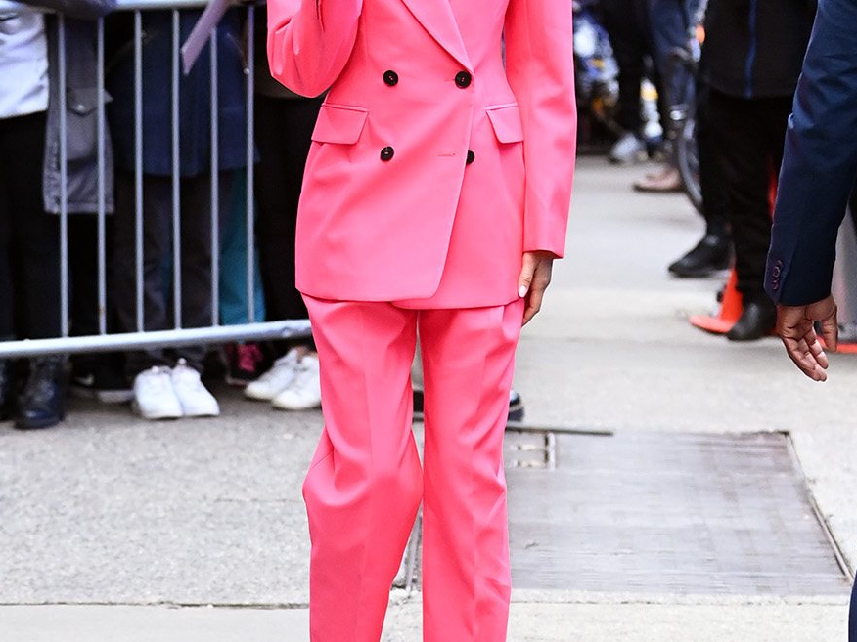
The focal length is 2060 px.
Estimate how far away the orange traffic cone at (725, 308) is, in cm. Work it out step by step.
Edges: (735, 271), (690, 324)
Actual size ≈ 29.2 cm
Size in the image = √((735 - 690)² + (324 - 271)²) = 70 px
Distance = focal length × actual size / size in the image = 2060 × 29.2 / 70 = 859.3 cm
